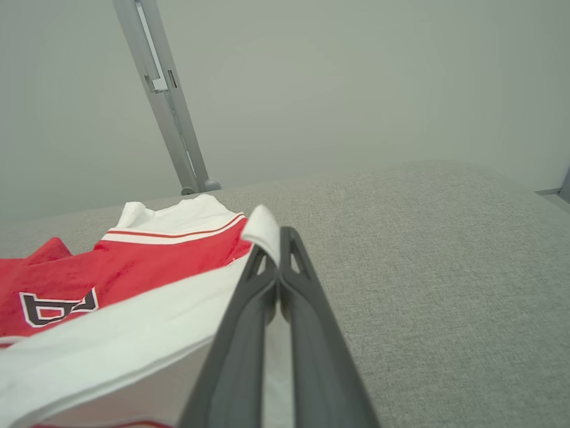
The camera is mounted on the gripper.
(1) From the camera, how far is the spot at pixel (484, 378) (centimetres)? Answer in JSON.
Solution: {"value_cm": 17.3}
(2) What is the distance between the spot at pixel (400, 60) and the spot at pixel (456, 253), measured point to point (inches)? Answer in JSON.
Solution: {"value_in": 17.7}
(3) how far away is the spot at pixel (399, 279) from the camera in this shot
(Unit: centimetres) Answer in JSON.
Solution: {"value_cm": 23.7}
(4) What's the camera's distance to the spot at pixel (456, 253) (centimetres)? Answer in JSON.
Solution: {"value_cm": 25.7}
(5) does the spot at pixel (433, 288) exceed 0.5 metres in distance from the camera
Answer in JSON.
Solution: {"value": false}
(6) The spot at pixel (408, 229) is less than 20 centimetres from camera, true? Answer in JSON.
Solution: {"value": false}
